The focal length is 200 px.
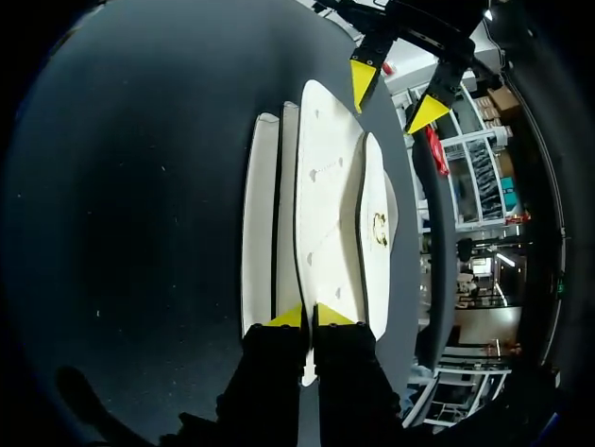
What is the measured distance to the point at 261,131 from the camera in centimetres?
15.8

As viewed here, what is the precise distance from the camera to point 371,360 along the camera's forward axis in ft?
0.196

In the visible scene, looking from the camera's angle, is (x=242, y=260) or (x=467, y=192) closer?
(x=242, y=260)

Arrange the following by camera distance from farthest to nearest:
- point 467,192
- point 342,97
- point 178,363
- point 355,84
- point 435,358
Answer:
point 467,192
point 435,358
point 342,97
point 355,84
point 178,363

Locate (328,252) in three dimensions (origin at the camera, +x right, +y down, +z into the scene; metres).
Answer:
(0.018, 0.017, 0.113)

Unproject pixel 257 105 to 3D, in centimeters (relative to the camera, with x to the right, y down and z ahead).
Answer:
(-3.9, -11.0, 16.0)

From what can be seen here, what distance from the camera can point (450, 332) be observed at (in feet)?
3.103

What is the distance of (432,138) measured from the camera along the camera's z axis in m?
0.825

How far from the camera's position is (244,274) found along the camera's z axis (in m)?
0.133

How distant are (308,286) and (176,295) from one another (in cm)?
8.2

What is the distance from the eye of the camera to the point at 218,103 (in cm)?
13.5

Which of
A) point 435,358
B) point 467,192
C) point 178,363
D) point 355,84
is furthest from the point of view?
point 467,192

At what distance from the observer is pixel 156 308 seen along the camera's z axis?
91mm

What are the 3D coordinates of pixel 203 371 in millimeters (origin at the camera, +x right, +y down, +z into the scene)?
(-68, 102, 99)

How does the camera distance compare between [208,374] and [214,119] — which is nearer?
[208,374]

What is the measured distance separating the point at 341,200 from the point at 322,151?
0.110 feet

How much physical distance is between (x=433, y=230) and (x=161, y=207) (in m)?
1.008

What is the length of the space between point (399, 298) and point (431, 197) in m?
0.740

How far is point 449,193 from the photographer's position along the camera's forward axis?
1.111 m

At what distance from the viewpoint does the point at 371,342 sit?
68 mm

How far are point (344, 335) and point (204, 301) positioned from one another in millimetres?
90

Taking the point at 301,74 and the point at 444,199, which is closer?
the point at 301,74

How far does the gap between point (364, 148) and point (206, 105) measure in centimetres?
13.4
